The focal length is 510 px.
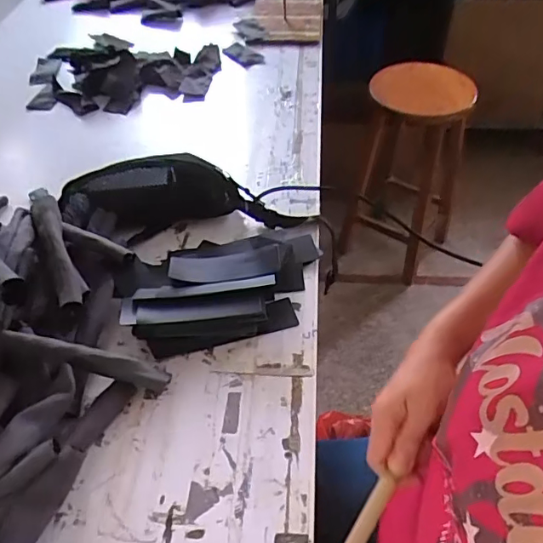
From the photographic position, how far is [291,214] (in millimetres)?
812

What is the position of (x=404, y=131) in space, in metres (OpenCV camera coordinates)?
(0.419, -0.441, 1.601)

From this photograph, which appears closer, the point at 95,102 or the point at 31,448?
the point at 31,448

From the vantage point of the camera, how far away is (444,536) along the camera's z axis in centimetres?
35.8

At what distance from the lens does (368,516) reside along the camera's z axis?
41.0 centimetres

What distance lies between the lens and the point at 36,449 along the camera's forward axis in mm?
496

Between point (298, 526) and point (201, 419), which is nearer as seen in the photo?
point (298, 526)

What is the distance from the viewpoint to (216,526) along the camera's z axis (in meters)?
0.499

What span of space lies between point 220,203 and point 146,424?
13.99 inches

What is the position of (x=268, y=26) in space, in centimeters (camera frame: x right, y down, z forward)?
(-0.8, -62.9, 130.8)

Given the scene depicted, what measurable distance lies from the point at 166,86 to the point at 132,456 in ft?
2.674

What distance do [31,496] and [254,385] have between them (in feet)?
0.830

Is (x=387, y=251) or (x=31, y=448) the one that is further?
(x=387, y=251)

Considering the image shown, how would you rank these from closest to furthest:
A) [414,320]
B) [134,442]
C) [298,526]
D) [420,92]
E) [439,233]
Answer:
[298,526], [134,442], [420,92], [414,320], [439,233]

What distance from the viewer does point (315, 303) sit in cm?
69.4

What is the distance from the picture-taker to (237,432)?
564 mm

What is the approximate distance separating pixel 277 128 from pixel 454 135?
2.194 feet

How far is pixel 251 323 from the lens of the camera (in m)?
0.632

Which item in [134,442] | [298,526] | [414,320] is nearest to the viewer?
[298,526]

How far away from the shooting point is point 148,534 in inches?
19.51

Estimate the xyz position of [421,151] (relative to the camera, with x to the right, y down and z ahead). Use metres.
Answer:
(0.495, -0.394, 1.677)

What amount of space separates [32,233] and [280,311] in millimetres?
343

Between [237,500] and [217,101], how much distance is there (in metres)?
0.902
